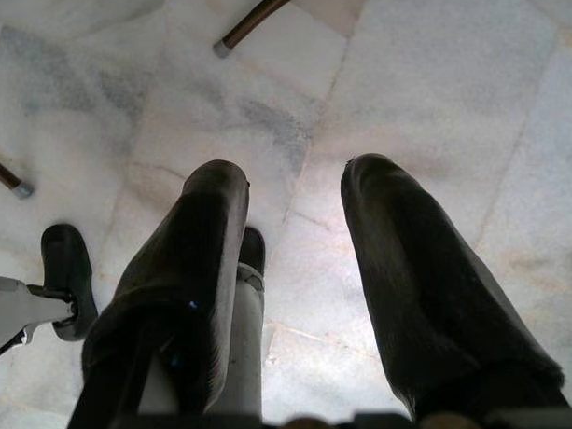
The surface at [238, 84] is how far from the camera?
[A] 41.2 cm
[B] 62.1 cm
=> [B]
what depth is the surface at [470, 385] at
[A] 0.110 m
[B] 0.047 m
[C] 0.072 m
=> [C]
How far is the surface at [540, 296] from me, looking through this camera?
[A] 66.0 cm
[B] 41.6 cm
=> [A]
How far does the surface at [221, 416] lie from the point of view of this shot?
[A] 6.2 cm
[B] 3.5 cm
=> [A]
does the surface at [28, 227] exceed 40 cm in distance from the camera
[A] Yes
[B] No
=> [A]
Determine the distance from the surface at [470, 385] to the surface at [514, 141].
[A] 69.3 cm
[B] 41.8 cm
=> [A]
